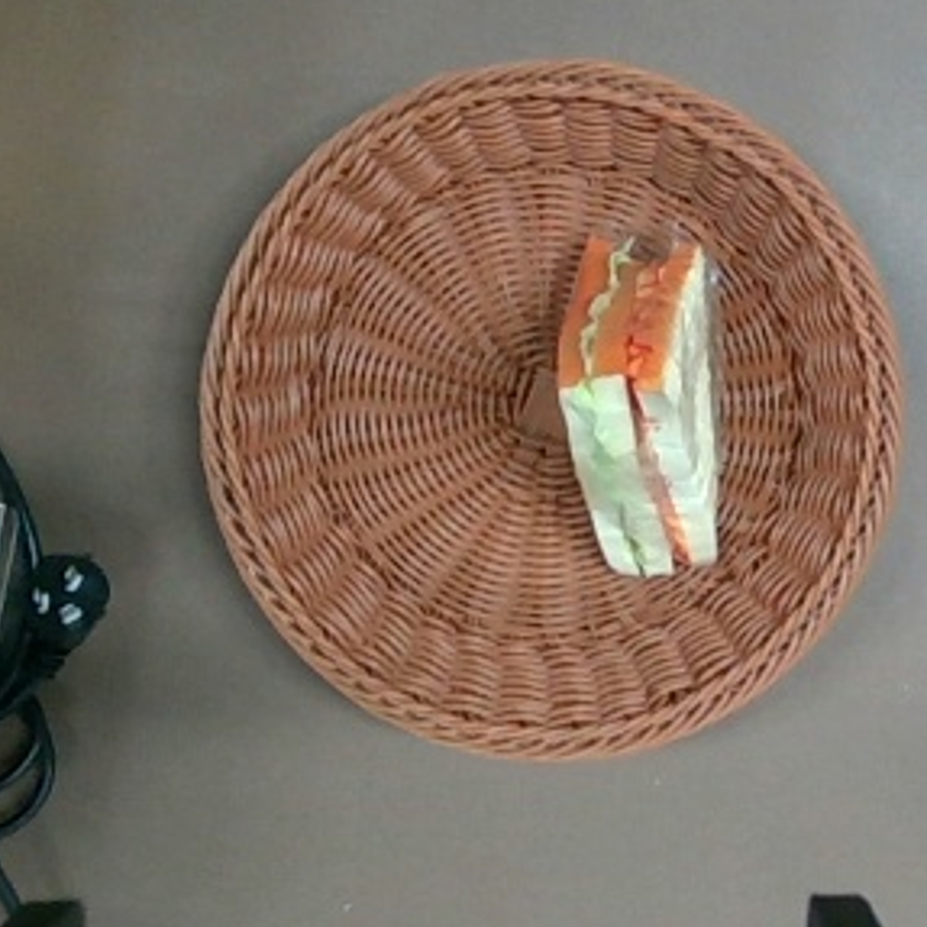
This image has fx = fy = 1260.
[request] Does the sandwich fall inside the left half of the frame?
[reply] No.
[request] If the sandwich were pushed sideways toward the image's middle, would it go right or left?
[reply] Left.
